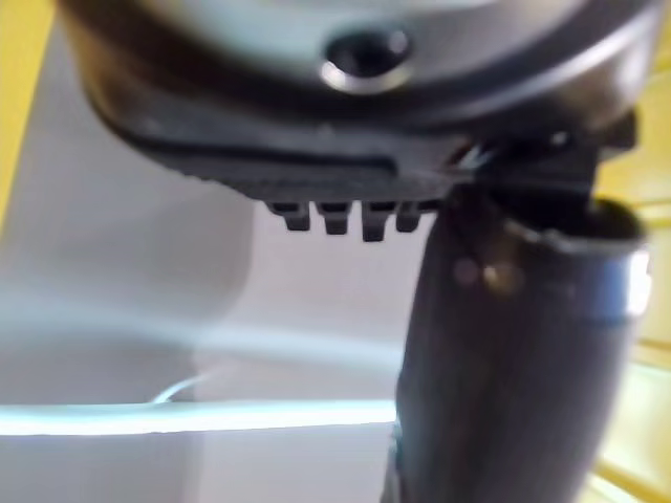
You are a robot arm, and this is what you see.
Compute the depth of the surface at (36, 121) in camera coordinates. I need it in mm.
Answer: Depth: 204 millimetres.
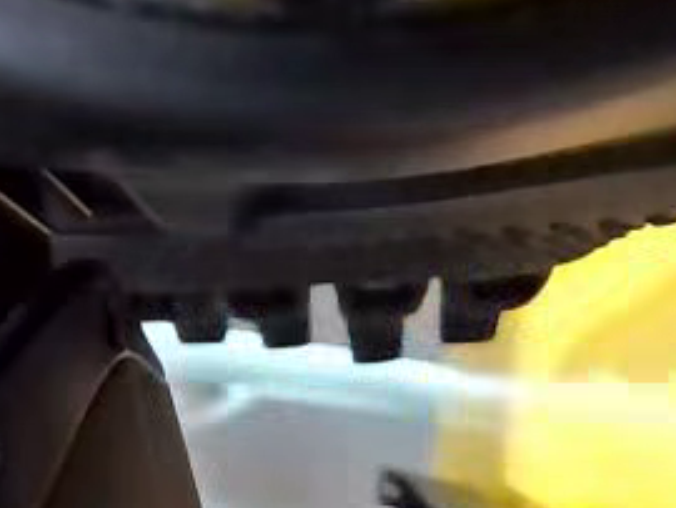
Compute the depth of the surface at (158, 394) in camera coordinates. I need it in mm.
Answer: Depth: 78 millimetres.
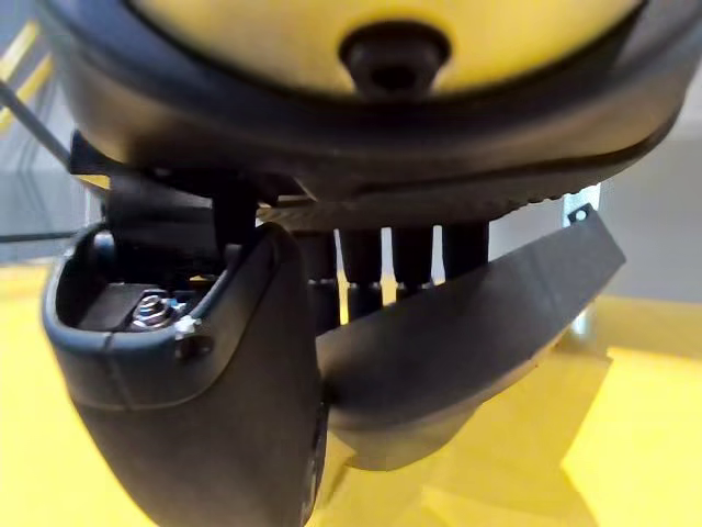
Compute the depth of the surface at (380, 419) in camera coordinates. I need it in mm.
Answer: Depth: 84 millimetres.
